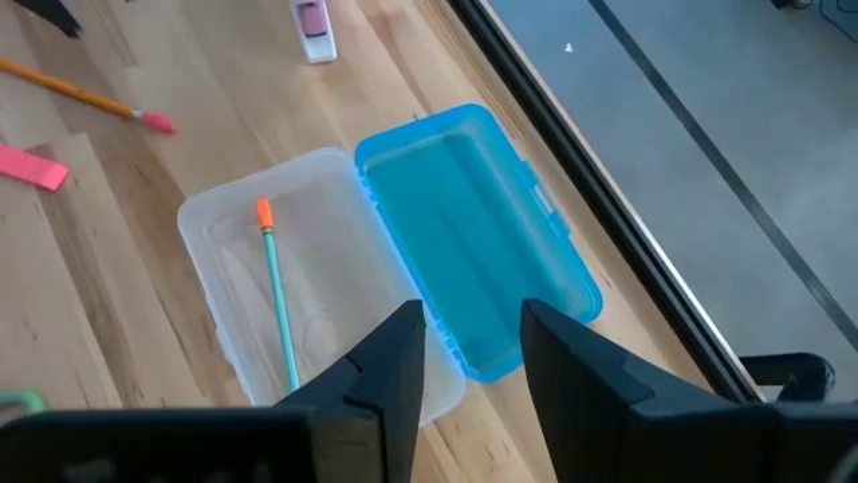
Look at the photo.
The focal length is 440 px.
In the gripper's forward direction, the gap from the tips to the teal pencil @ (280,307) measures 191 millimetres.
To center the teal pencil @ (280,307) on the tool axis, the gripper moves 127 millimetres to the left and 103 millimetres down.
